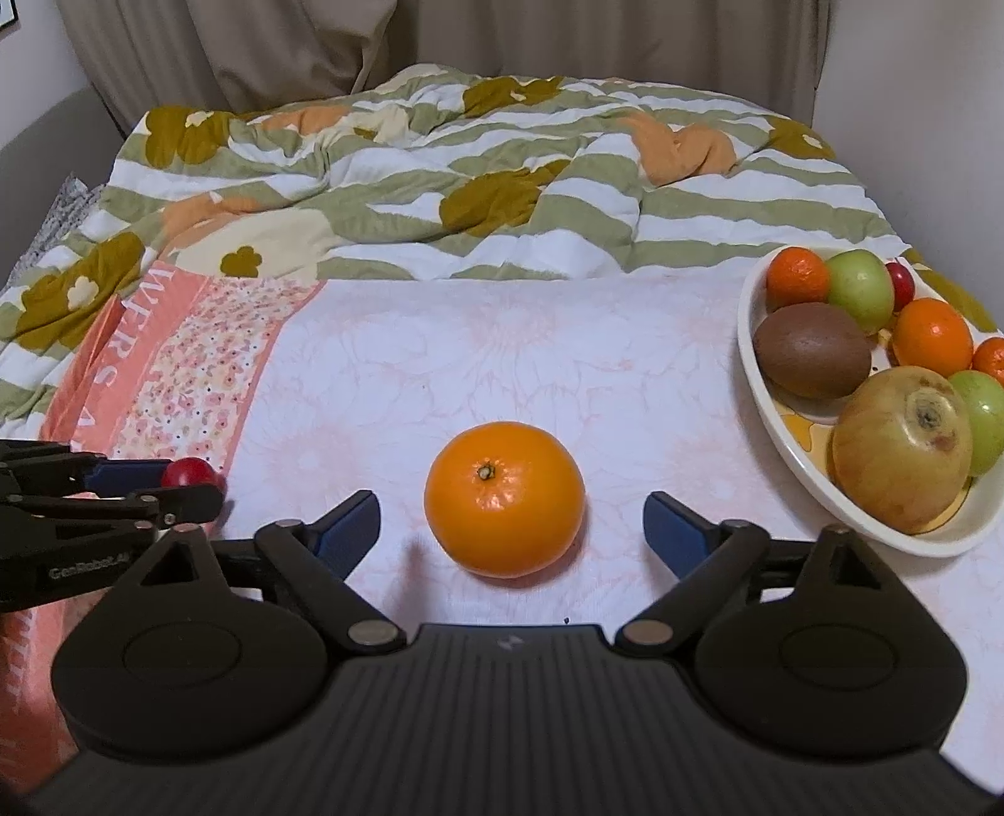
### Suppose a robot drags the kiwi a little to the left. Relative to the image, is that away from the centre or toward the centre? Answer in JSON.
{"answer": "toward the centre"}

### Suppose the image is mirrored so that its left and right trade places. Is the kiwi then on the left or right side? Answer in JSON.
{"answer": "left"}

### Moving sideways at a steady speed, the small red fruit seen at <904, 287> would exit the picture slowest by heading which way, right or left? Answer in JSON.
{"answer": "left"}

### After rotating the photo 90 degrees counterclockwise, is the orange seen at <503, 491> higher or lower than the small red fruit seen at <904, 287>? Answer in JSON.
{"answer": "lower"}

